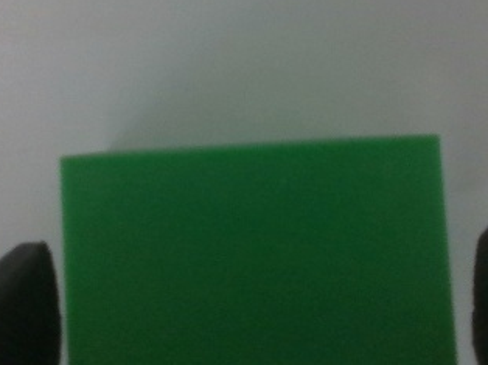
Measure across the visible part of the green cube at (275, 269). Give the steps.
Real size ≈ 6.5 cm
Endpoints: (64, 281), (447, 261)
Apparent size = √((447 − 64)² + (281 − 261)²) = 384 px
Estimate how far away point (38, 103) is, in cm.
15.2
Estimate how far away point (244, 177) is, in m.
0.106
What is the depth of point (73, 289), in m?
0.103
